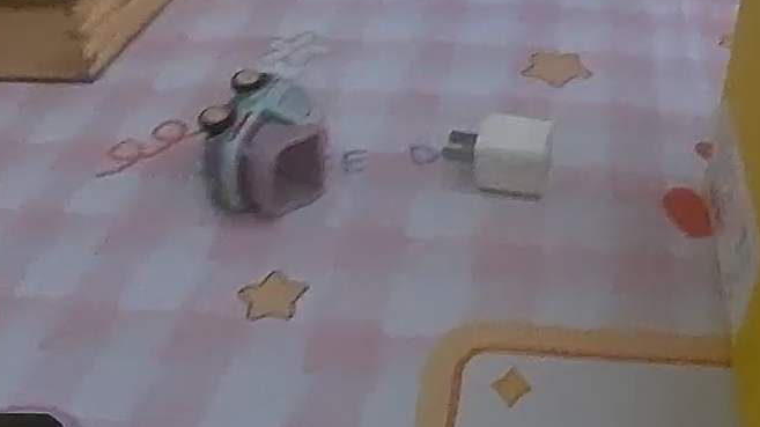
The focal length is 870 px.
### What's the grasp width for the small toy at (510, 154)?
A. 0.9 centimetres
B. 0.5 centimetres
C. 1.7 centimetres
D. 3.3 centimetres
D

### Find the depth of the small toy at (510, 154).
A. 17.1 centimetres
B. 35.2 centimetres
B

